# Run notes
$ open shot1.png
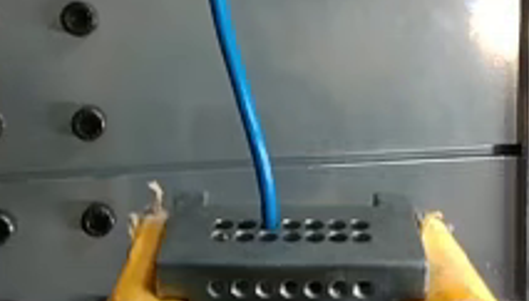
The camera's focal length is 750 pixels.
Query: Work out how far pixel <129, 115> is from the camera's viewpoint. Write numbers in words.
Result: Twenty-two centimetres
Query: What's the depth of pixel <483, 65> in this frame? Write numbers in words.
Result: Twenty-two centimetres
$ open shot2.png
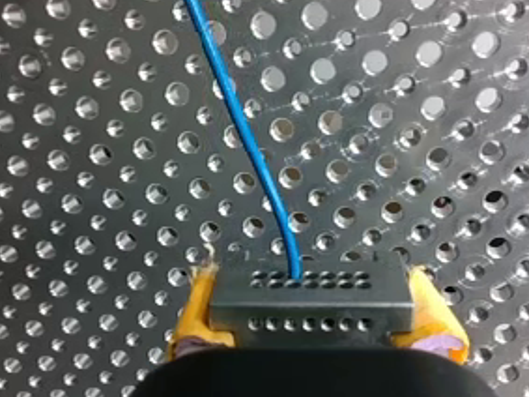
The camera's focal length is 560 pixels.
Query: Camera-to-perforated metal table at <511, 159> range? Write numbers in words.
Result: Twenty-one centimetres
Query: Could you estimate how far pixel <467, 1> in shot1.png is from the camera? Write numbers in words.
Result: Twenty-two centimetres
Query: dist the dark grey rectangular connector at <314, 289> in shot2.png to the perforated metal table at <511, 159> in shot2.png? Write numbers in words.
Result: Thirteen centimetres
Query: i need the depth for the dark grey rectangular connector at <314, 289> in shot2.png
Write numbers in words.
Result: Twelve centimetres
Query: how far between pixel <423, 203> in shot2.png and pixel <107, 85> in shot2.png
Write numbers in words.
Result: Fourteen centimetres
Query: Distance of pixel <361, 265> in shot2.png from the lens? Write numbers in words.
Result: Twelve centimetres
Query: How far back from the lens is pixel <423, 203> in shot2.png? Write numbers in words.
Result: Twenty-two centimetres
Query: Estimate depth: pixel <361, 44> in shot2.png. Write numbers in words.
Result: Twenty-one centimetres
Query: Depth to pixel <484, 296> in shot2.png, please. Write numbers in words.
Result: Twenty-three centimetres
